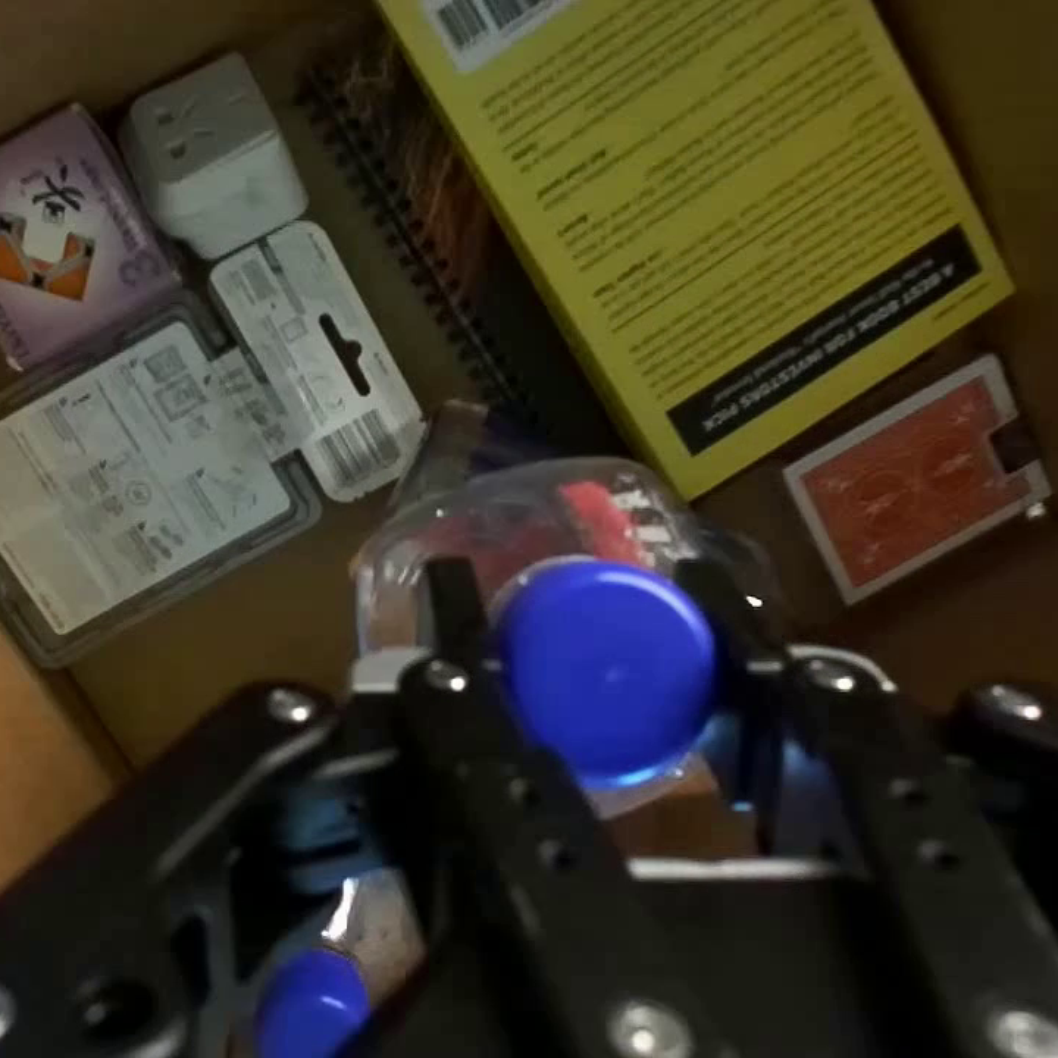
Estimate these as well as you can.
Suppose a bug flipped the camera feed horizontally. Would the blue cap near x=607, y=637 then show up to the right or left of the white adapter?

left

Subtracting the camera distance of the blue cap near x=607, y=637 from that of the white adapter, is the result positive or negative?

positive

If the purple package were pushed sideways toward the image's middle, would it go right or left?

right

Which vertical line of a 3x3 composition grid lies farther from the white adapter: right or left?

right

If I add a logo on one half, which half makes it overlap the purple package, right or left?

left

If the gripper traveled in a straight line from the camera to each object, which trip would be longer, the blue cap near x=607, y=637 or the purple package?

the purple package

